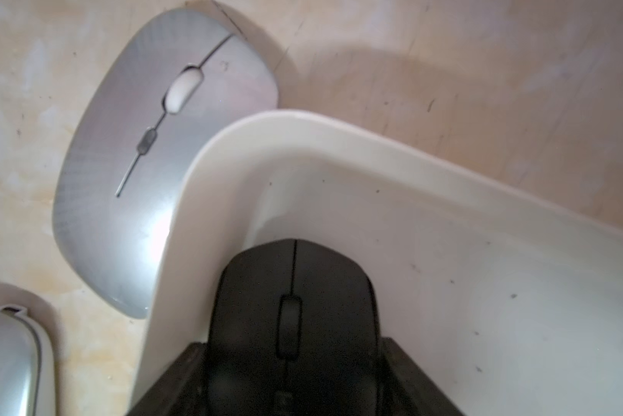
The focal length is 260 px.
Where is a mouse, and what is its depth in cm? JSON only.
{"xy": [189, 79], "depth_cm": 8.2}
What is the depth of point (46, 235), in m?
0.124
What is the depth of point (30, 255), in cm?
12.8
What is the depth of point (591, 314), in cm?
8.3
